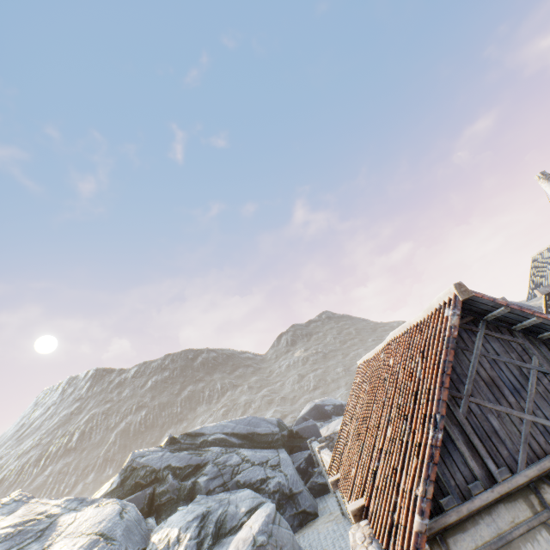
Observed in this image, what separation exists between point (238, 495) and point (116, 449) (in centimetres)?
7589

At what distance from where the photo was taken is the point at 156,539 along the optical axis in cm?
1198

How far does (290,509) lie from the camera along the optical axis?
50.8 feet

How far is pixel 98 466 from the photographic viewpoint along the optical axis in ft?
217

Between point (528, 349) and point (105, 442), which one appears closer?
point (528, 349)

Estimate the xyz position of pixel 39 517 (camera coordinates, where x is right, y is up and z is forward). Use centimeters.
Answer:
(-1034, -1068, 1210)

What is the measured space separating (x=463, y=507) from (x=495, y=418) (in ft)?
4.92

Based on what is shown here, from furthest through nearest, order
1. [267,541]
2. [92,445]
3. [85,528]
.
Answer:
[92,445]
[85,528]
[267,541]

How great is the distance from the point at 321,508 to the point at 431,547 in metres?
15.8

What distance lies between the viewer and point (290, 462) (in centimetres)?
1795

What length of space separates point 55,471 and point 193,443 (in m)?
74.6

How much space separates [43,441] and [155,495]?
90421mm

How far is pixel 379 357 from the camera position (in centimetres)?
877

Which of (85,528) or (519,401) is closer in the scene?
(519,401)

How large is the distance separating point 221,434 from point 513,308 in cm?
2230

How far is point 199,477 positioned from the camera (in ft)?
55.7

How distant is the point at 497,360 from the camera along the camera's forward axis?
513 centimetres

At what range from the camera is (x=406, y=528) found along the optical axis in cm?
388

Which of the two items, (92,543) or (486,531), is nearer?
(486,531)

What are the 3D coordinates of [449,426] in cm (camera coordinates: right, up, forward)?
(295, -256, 464)

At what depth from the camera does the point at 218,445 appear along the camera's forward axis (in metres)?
20.9

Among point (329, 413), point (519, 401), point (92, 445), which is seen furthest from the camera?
point (92, 445)

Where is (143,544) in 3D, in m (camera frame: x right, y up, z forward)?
(-5.46, -11.14, 11.38)
